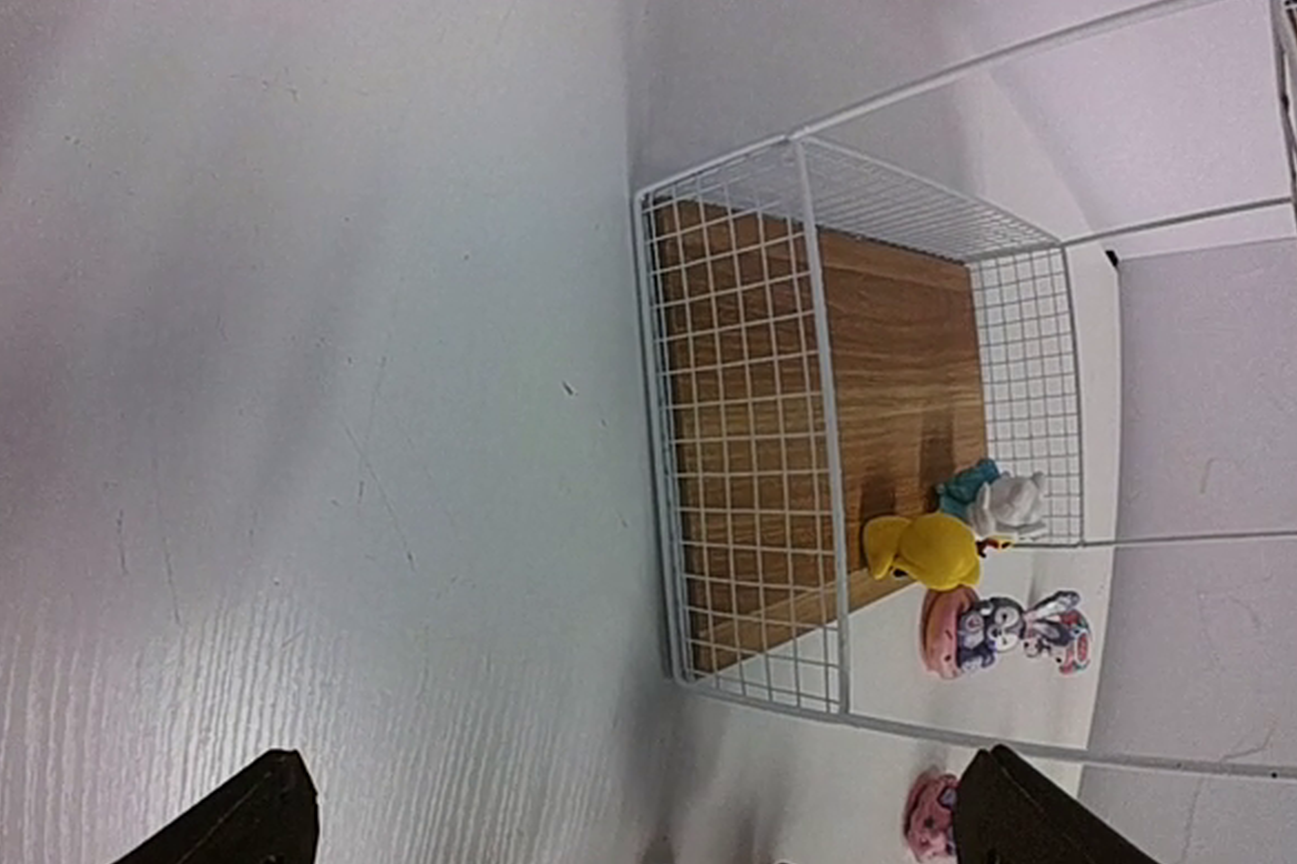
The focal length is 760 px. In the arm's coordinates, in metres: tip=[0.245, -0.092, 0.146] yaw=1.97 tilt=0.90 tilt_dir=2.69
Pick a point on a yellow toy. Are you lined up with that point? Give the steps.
Yellow toy: at (933, 549)
Where the gripper would land if lowered straight down: (294, 635)
Error right in the picture ≈ 0.269 m
Error up in the picture ≈ 0.015 m
Picture right, in the arm's axes = (cos(yaw), sin(yaw)) = (cos(1.97), sin(1.97)) = (-0.389, 0.921)
Picture up, in the arm's axes = (-sin(yaw), cos(yaw)) = (-0.921, -0.389)
Move = error right * picture right + error up * picture up = 0.269 * (-0.389, 0.921) + 0.015 * (-0.921, -0.389) = (-0.118, 0.242) m
New position = tip + move = (0.245, -0.092) + (-0.118, 0.242) = (0.127, 0.150) m
Distance to move = sqrt((-0.118)^2 + 0.242^2) = 0.269 m
Lined up (within 0.02 m)? 0.269 >= 0.02, so no
